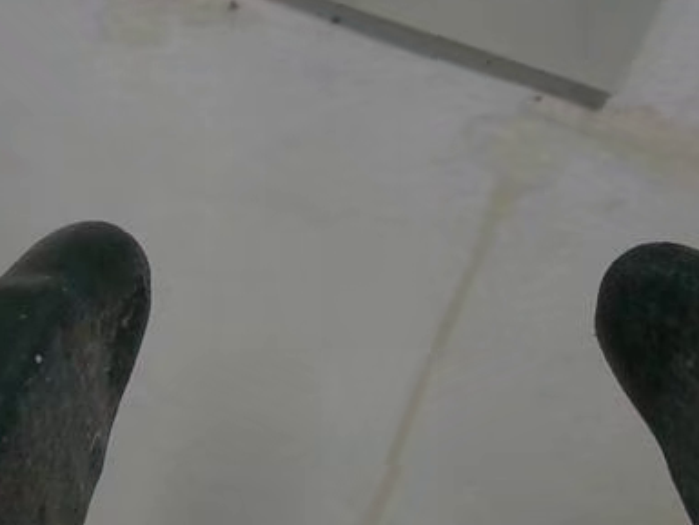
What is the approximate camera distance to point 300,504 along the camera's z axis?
0.57m

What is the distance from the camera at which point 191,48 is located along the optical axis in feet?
1.30

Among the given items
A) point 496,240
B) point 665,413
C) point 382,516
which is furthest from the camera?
point 382,516

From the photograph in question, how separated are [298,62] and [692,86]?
21.6cm

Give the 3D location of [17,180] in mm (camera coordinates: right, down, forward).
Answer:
(-203, -50, 443)

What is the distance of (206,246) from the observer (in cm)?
46.0

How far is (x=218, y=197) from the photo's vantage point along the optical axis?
1.452 feet

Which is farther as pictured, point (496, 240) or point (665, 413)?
point (496, 240)

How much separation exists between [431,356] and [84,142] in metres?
0.26

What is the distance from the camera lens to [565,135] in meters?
0.42

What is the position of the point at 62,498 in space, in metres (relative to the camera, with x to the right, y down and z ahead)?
(-0.029, 0.024, 0.076)

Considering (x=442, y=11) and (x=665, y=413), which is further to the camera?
(x=442, y=11)

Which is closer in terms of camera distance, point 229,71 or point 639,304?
point 639,304

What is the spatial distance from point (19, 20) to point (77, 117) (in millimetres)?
61

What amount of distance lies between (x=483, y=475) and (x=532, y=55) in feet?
1.01

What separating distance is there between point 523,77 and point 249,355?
0.824 feet

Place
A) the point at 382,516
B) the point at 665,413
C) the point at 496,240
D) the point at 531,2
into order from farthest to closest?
1. the point at 382,516
2. the point at 496,240
3. the point at 531,2
4. the point at 665,413

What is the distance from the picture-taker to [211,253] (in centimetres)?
46.2

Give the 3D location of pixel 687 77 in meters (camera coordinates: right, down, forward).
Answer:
(0.184, -0.101, 0.399)

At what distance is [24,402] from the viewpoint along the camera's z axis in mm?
65

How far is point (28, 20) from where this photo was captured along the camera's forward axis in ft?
1.29

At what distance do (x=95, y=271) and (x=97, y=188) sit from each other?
1.253 feet

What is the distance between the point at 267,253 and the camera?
46.1 centimetres
